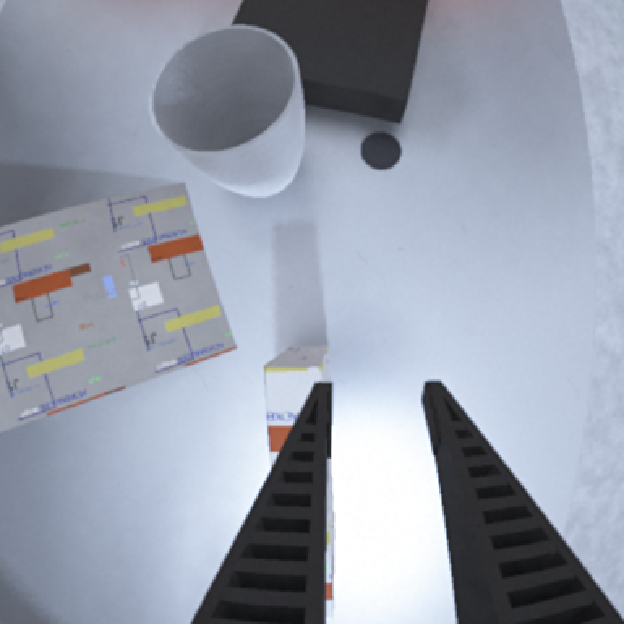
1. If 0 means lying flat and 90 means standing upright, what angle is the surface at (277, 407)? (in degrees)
0
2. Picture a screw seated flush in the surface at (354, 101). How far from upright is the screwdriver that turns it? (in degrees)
90
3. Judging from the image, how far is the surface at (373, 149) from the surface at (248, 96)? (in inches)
3.1
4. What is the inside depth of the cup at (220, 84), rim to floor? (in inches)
3.5
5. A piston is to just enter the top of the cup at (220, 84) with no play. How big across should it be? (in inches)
2.3
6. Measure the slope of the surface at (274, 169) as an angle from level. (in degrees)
86
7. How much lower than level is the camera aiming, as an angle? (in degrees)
86
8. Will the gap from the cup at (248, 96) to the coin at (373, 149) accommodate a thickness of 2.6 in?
Nope.
